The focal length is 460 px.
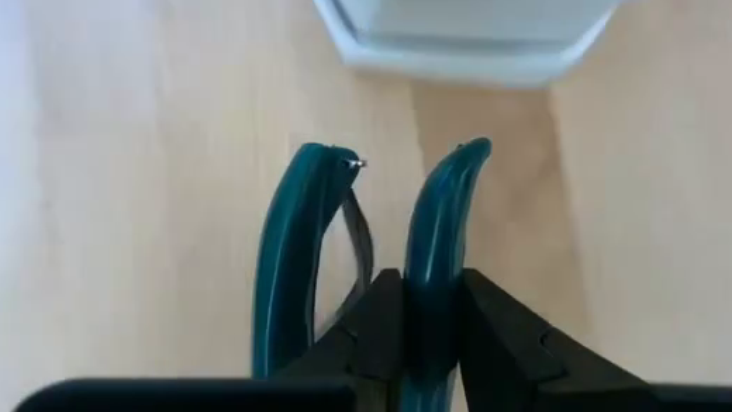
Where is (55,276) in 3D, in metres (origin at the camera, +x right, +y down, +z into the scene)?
(-0.116, 0.026, 0.174)

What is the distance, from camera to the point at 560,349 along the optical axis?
2.58 inches

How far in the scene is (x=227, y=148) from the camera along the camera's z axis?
0.555 ft

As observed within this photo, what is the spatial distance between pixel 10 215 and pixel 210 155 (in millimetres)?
82

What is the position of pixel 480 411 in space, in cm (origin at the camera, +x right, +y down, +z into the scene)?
(2.0, 3.7, 8.0)

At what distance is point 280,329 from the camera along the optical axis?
10.0 cm

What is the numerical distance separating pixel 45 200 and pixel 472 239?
0.160 metres

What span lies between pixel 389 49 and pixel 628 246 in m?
0.103

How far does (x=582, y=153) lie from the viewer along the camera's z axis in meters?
0.153

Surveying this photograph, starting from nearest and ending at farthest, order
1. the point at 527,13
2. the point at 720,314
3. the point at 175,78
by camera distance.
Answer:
the point at 527,13
the point at 720,314
the point at 175,78

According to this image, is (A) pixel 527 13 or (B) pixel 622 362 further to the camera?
(B) pixel 622 362

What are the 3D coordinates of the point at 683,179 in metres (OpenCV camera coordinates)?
(0.107, -0.009, 0.149)

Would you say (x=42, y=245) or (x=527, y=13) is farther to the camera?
(x=42, y=245)

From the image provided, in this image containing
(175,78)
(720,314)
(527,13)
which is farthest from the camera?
(175,78)

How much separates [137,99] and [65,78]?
0.102 ft

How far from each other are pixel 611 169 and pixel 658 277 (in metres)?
0.039

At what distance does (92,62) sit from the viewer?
7.00 inches

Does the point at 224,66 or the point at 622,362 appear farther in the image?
the point at 224,66

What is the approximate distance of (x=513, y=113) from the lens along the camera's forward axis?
0.516 feet

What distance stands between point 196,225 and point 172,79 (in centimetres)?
5.6

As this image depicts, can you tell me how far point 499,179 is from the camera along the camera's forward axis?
156 mm

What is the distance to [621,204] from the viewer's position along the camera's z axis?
0.495ft

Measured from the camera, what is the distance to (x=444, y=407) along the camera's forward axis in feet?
0.310
